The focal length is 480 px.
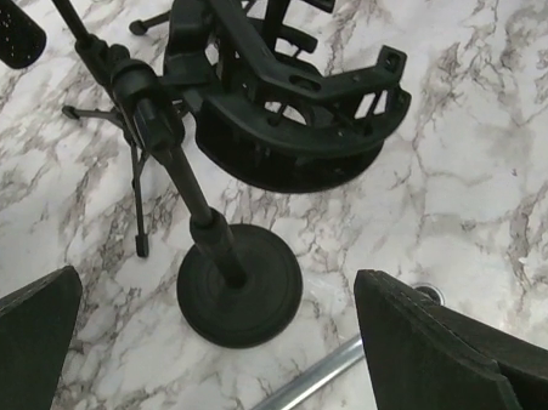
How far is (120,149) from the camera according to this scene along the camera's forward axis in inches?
19.17

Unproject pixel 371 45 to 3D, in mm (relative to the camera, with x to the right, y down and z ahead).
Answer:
(102, -168, 517)

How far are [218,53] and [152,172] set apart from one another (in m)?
0.30

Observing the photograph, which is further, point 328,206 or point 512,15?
point 512,15

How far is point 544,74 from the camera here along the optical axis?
0.49 meters

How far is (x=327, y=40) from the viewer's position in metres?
0.52

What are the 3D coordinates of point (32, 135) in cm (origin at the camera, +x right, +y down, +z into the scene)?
(-26.4, -7.6, 50.4)

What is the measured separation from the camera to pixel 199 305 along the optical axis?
399mm

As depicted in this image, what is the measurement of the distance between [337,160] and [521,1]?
0.45 metres

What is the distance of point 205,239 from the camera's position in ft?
0.95

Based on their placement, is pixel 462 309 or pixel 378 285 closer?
pixel 378 285

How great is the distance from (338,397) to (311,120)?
0.28 m

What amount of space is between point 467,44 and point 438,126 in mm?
106

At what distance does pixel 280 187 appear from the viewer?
19.0cm

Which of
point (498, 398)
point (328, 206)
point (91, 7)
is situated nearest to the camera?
point (498, 398)

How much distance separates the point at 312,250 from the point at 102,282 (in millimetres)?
196

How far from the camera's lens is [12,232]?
0.46m

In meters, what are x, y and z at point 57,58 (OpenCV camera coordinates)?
(-0.254, -0.172, 0.545)

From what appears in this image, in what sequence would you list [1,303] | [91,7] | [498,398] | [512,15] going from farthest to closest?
[91,7]
[512,15]
[1,303]
[498,398]

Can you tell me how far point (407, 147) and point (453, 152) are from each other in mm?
42

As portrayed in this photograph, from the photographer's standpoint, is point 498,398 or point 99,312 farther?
point 99,312

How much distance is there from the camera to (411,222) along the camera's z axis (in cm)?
43.3

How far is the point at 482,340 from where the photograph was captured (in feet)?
0.30
